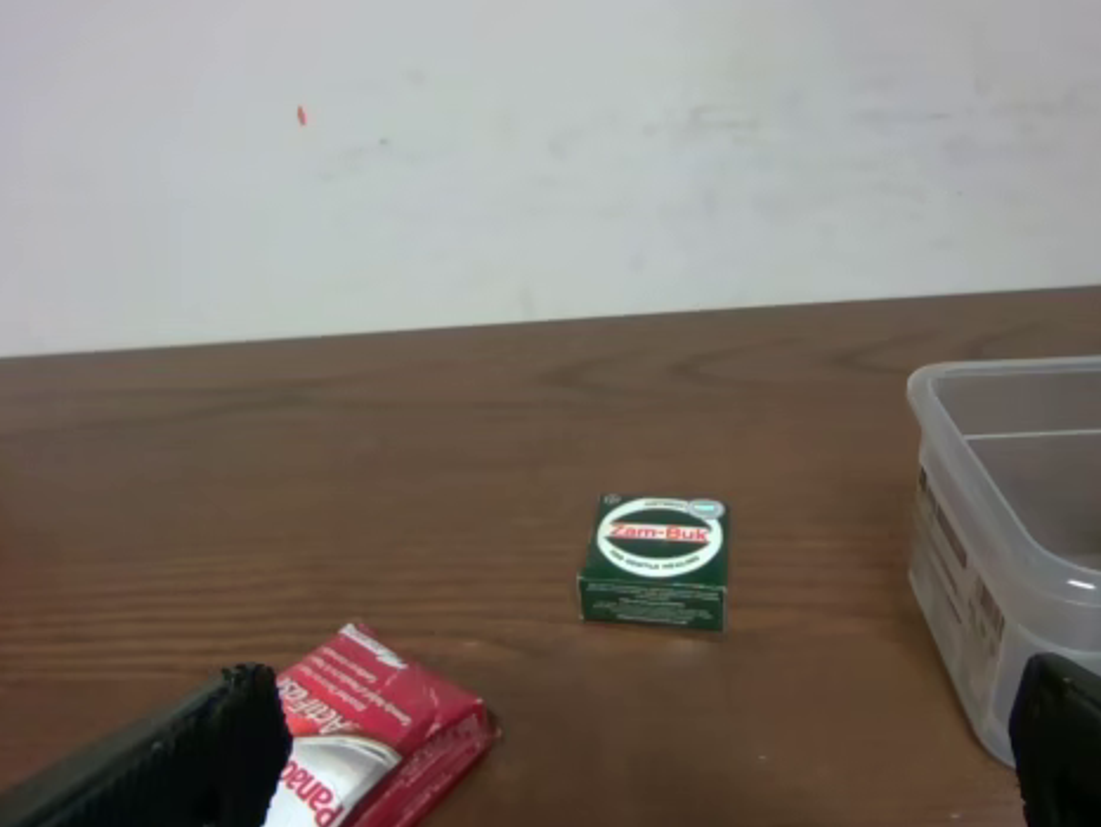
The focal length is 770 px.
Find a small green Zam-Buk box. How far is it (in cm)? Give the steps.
Position in the image: (653, 580)
Edges: (588, 558), (727, 565)
Span in the image = sqrt((727 - 588)^2 + (565 - 558)^2) = 139 px
Real span ≈ 5.9 cm
Depth = focal length * real span / span in the image = 770 * 5.9 / 139 = 32.7 cm
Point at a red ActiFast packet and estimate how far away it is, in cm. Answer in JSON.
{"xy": [391, 728], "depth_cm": 24.8}
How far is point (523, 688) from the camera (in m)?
0.307
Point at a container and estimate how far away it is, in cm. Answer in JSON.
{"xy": [1066, 440], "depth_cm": 32.3}
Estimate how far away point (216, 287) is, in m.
0.592
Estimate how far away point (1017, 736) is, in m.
0.094
